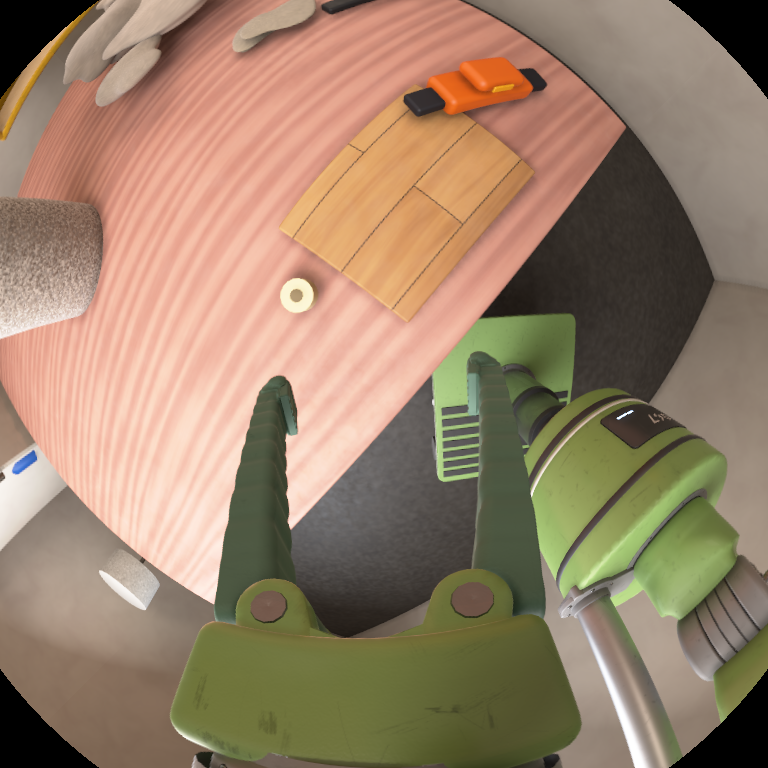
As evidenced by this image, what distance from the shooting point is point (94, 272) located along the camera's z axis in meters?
0.506

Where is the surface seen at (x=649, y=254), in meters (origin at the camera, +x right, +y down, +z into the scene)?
(1.693, -0.826, 1.145)

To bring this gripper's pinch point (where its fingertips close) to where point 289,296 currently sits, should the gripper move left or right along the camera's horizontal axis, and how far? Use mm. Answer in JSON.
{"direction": "left", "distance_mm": 186}

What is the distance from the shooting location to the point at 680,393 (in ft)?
4.061

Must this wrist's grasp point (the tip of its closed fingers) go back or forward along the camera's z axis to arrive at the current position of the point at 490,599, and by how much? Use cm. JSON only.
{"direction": "back", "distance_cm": 18.8}

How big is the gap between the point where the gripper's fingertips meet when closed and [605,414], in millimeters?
373

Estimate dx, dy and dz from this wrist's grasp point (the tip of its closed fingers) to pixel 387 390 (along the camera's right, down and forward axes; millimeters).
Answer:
(12, 13, 419)

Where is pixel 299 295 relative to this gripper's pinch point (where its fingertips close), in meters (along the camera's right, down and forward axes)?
(-0.164, -0.177, 0.303)

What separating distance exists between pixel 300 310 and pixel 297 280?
6.1 cm

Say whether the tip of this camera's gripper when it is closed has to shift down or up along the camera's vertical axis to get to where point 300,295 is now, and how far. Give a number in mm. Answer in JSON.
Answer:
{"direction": "up", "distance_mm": 177}

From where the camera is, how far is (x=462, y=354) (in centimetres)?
85.3

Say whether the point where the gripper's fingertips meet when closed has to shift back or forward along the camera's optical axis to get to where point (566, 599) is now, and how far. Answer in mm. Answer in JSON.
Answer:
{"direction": "forward", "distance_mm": 21}

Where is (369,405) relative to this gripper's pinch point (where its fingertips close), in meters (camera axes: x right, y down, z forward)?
(-0.030, 0.048, 0.431)

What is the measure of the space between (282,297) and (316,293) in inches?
2.80

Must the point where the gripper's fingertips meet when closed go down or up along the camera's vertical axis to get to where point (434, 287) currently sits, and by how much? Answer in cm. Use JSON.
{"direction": "up", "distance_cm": 19.9}

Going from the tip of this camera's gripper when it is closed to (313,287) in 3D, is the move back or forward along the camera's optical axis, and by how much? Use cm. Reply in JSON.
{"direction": "forward", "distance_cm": 31.6}

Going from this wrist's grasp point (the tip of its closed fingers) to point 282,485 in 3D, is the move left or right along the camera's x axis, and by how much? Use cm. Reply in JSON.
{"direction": "left", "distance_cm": 4.3}

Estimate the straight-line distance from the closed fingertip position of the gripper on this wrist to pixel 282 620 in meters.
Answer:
0.196

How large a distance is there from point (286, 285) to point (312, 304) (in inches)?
2.64

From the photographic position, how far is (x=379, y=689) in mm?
26
